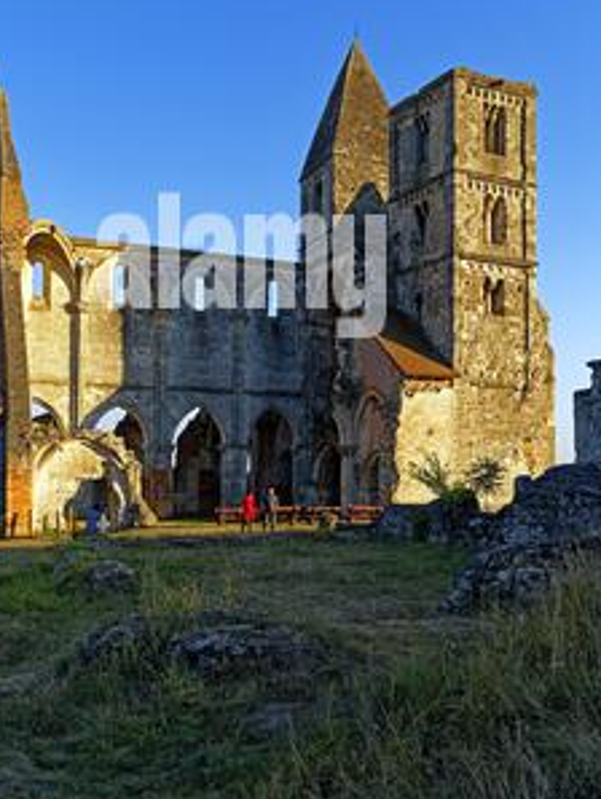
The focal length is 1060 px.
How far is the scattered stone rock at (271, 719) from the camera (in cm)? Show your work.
Endpoints: (246, 718), (295, 718)
True span ~ 27.3 cm
Span in the image = 295 - 246 = 49 px
Distance from the camera = focal length * true span / span in the image = 1060 * 27.3 / 49 = 590.6 cm
